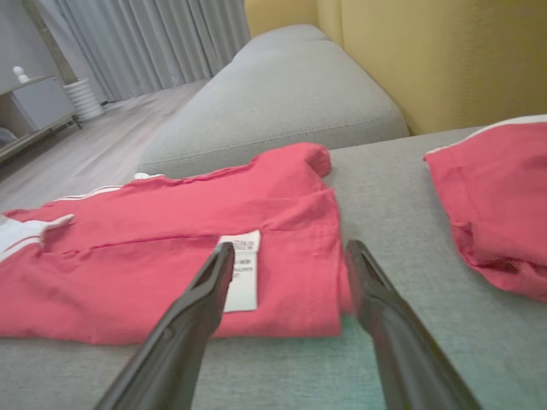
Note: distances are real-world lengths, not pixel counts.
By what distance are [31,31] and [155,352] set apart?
3.84m

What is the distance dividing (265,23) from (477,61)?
8.308ft

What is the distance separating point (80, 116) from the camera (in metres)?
2.90

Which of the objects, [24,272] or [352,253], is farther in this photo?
[24,272]

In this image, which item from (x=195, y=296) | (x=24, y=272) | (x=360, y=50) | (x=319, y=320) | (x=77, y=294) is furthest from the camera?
(x=360, y=50)

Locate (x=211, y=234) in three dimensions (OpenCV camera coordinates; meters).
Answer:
(-0.043, 0.021, 0.197)

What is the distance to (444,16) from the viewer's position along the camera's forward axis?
0.40 metres

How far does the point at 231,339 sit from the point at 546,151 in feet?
0.71

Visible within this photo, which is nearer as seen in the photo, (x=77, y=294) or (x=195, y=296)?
(x=195, y=296)

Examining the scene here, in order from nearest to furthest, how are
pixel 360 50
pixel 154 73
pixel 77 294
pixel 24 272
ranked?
1. pixel 77 294
2. pixel 24 272
3. pixel 360 50
4. pixel 154 73

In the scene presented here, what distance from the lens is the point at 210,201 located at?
0.27 metres

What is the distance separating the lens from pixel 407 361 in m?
0.06

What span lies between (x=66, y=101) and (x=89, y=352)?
10.382ft

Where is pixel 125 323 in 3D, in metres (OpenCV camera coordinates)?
(-0.084, 0.067, 0.156)

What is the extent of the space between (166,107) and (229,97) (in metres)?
2.18

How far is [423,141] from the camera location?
0.31 meters

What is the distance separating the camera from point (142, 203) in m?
0.31

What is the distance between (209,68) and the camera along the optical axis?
132.68 inches

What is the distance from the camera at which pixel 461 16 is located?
1.222ft

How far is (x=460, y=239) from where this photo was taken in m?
0.16

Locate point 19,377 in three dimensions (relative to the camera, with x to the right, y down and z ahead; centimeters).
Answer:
(-15.3, 10.3, 15.9)

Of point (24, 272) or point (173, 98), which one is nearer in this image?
point (24, 272)

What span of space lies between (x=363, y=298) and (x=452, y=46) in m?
0.47
